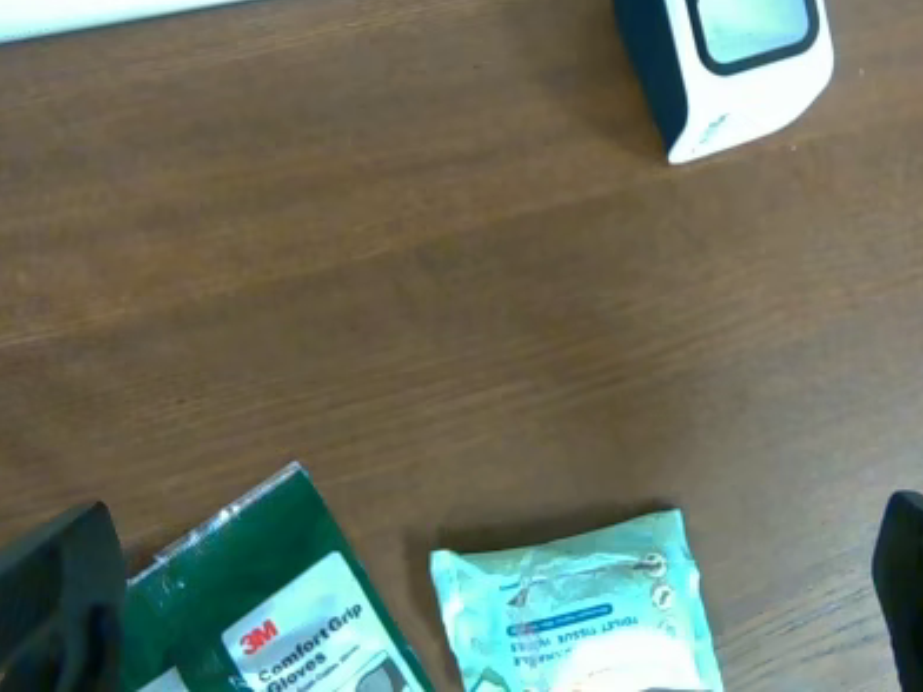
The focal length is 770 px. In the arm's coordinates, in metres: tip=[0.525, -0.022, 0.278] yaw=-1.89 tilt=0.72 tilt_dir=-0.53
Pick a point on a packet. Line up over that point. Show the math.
Packet: at (573, 613)
Going straight down, the gripper lands at: (392, 477)
Error right in the image: about 0.080 m
Error up in the image: about -0.058 m
Image right, in the arm's axes = (cos(yaw), sin(yaw)) = (cos(-1.89), sin(-1.89)) = (-0.314, -0.949)
Image up, in the arm's axes = (-sin(yaw), cos(yaw)) = (0.949, -0.314)
Move = error right * image right + error up * image up = 0.080 * (-0.314, -0.949) + (-0.058) * (0.949, -0.314) = (-0.080, -0.058) m
New position = tip + move = (0.525, -0.022) + (-0.080, -0.058) = (0.445, -0.080) m
Length of the move = sqrt((-0.080)^2 + (-0.058)^2) = 0.099 m
Lined up before moving (within 0.02 m)? 0.099 >= 0.02, so no
